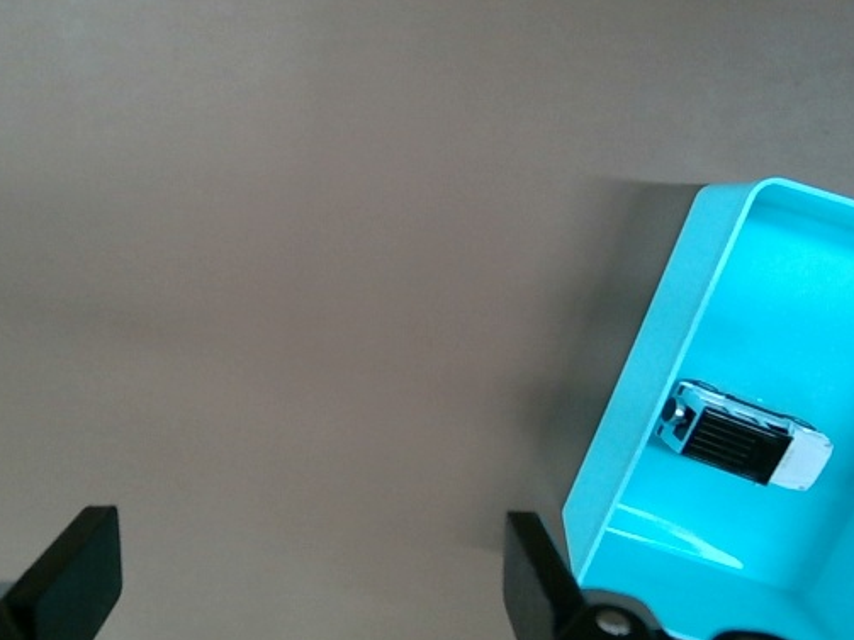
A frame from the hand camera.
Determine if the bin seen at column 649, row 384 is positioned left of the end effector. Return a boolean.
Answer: false
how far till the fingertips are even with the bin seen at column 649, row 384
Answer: About 26.9 centimeters.
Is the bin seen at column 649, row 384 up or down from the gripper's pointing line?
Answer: Down.
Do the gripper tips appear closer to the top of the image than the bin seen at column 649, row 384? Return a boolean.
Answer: False.
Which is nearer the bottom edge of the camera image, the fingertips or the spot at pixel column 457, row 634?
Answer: The spot at pixel column 457, row 634.
